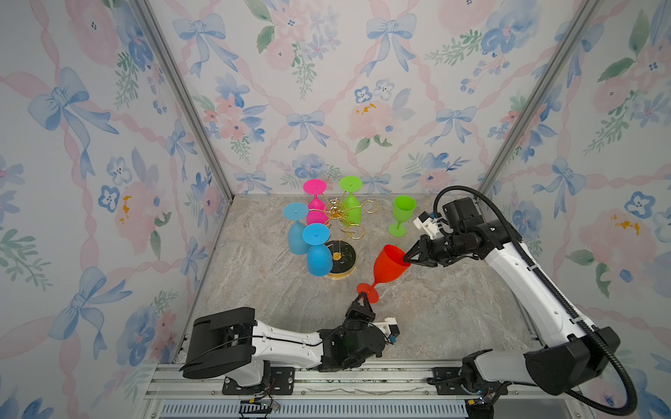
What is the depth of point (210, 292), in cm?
93.4
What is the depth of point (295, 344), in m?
0.516
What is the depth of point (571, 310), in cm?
42.5
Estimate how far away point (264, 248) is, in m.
1.054
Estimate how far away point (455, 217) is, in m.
0.605
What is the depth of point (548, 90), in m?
0.855
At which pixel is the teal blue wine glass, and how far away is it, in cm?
(296, 212), 77.3 cm
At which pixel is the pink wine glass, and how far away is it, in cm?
(317, 212), 77.5 cm
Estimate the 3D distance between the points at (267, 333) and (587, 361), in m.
0.509
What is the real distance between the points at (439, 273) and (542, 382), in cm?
54.5
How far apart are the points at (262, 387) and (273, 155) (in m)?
0.833
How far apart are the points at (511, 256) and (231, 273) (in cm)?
89.1
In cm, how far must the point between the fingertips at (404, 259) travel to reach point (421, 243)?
8.2
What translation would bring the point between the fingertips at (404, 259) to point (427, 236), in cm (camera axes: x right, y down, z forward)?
4.3, -6.8, -7.0
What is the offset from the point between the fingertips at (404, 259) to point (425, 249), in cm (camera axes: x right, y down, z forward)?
2.9, -3.8, -9.6
